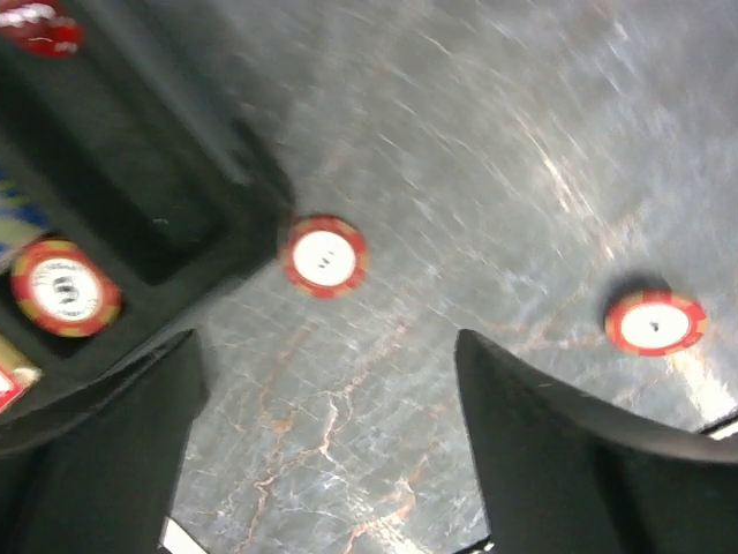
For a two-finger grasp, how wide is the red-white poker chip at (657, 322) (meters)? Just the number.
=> 0.047
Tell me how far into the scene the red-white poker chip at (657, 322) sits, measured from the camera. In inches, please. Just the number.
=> 9.2
